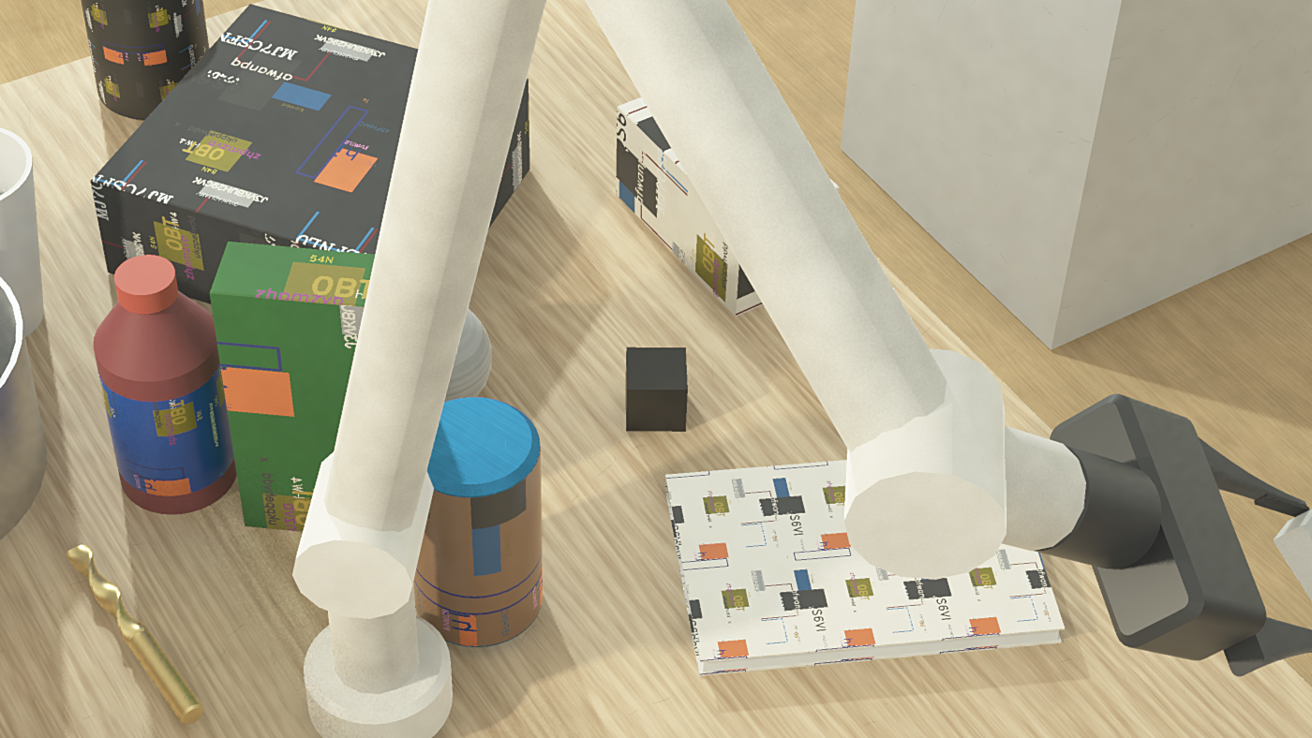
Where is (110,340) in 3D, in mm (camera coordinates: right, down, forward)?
(-276, -14, 1173)

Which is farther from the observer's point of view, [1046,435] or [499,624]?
[1046,435]

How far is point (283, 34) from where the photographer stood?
142.5 centimetres

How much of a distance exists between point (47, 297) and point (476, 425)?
1.194 ft

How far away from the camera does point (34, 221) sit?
4.237ft

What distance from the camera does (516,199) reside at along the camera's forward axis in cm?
143.0

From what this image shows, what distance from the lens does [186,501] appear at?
48.59 inches

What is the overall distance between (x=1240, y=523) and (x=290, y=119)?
1439 millimetres

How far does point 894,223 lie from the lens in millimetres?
2825

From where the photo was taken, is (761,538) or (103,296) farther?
(103,296)

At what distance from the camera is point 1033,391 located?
262.5 centimetres

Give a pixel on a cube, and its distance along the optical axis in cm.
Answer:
(656, 389), 126.9 cm

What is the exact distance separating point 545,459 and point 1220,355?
1572 mm

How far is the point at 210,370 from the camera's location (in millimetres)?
1189

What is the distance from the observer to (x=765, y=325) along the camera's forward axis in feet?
4.448

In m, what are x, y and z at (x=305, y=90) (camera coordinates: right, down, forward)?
(-0.210, -0.167, 1.386)

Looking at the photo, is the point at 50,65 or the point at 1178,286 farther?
the point at 50,65

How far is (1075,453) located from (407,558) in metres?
0.329
